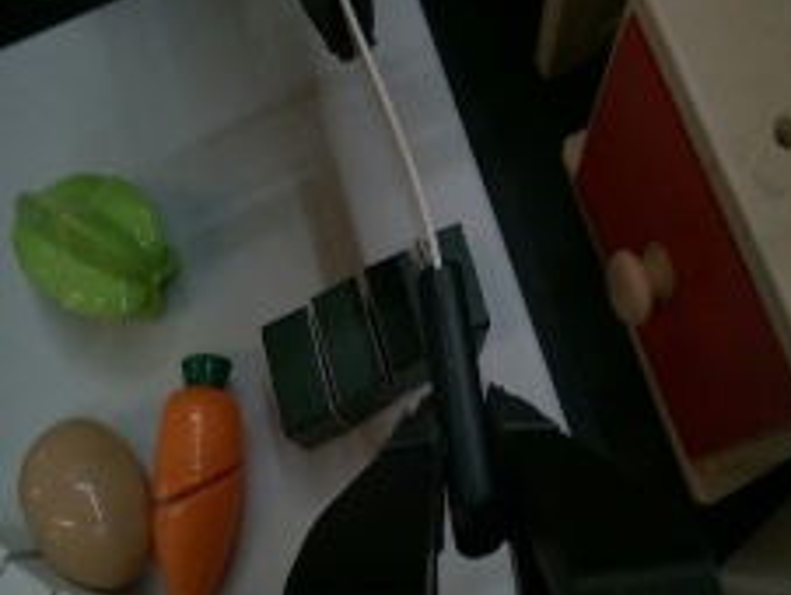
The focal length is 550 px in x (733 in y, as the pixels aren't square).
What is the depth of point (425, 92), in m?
0.302
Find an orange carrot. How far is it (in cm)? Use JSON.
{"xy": [197, 481], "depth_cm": 22.9}
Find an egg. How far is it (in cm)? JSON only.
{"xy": [85, 498], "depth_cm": 22.2}
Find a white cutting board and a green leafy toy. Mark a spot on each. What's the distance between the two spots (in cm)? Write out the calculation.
White cutting board: pixel (267, 162), depth ≈ 29.3 cm
Green leafy toy: pixel (96, 246), depth ≈ 23.9 cm
Difference across the image ≈ 7.1 cm
Depth difference = 29.3 - 23.9 = 5.4 cm
Distance = √(difference across the image² + depth difference²) = √(7.1² + 5.4²) = 8.9 cm
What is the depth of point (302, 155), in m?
0.294
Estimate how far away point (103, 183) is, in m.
0.255
